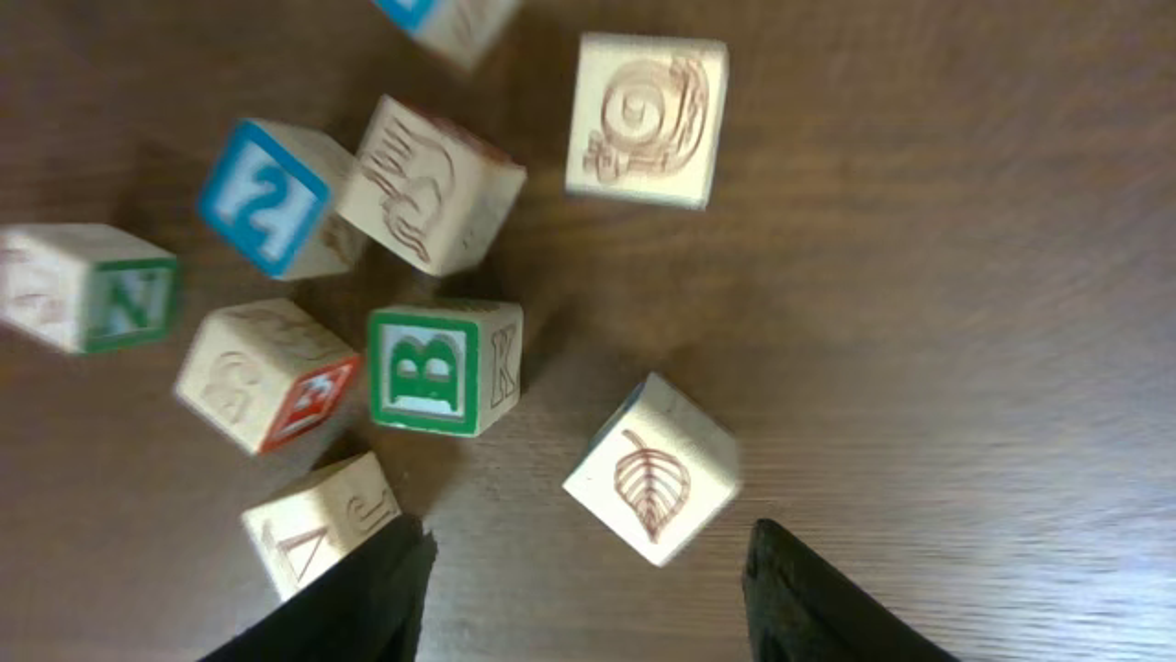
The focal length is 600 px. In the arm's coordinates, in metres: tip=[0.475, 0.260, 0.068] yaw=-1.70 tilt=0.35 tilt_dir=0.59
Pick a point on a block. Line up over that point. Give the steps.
Block: pixel (655, 480)
Where the gripper would land: (628, 450)
Error right in the picture ≈ 0.006 m
Error up in the picture ≈ -0.007 m
Picture right, in the arm's axes = (cos(yaw), sin(yaw)) = (cos(-1.70), sin(-1.70)) = (-0.129, -0.992)
Picture up, in the arm's axes = (-sin(yaw), cos(yaw)) = (0.992, -0.129)
Move = error right · picture right + error up · picture up = 0.006 · (-0.129, -0.992) + (-0.007) · (0.992, -0.129) = (-0.008, -0.005) m
Goal = tip + move = (0.475, 0.260) + (-0.008, -0.005) = (0.467, 0.255) m
Length of the move = √((-0.008)² + (-0.005)²) = 0.009 m
Lined up before moving (within 0.02 m)? 0.009 < 0.02, so yes
